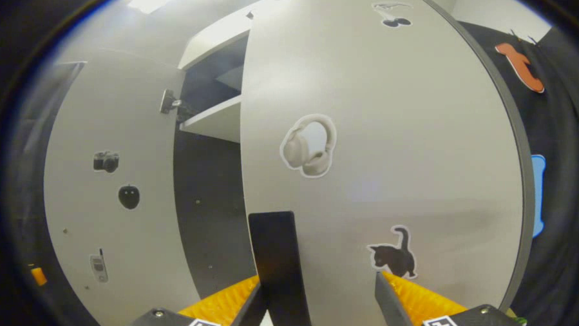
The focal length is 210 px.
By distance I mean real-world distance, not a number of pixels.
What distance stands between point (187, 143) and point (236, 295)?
0.362 meters

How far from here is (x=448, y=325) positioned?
0.039 metres

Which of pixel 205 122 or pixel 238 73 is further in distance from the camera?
pixel 238 73

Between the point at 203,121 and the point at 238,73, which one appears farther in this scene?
the point at 238,73

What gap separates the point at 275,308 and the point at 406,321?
97 mm

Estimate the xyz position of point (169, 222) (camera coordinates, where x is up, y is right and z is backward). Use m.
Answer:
(-0.105, -0.212, -0.301)

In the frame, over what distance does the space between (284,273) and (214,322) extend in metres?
0.064

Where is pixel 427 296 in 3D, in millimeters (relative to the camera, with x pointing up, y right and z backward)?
(-86, 78, -75)

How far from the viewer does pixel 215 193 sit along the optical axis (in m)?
0.428

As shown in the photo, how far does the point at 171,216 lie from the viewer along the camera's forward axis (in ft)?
1.015

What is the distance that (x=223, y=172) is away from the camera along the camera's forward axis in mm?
462

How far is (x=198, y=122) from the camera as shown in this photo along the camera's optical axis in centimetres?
36.0

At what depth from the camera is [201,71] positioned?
39.8cm

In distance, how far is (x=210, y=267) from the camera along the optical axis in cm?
35.2

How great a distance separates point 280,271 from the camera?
0.123 m

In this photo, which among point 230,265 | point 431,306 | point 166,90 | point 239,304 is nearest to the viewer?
point 431,306

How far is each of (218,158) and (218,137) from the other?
0.055 m

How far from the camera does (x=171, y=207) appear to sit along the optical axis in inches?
12.40

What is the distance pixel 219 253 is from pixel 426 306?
411mm

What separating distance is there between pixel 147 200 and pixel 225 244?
21.1 cm

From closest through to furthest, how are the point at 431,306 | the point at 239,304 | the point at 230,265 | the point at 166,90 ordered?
the point at 431,306 < the point at 239,304 < the point at 166,90 < the point at 230,265

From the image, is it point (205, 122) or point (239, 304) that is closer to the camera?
point (239, 304)

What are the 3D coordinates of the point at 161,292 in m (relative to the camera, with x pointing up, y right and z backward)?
(-0.222, -0.225, -0.227)
